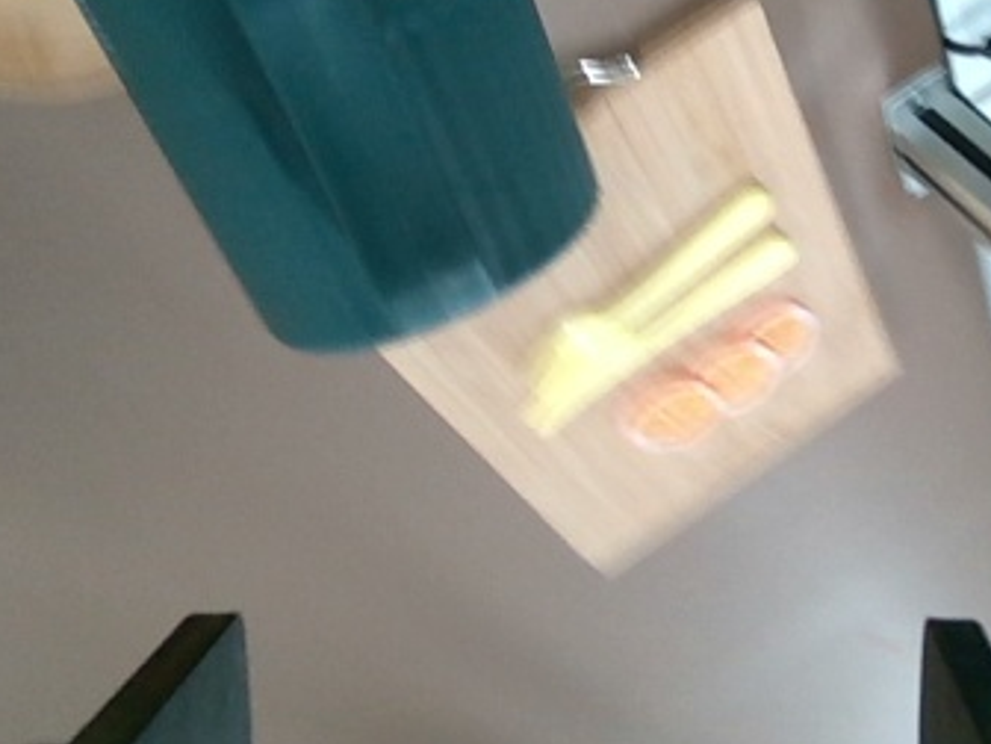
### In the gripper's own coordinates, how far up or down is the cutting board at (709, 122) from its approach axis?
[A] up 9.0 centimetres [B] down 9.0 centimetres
A

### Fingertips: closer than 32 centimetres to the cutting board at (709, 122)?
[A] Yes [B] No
B

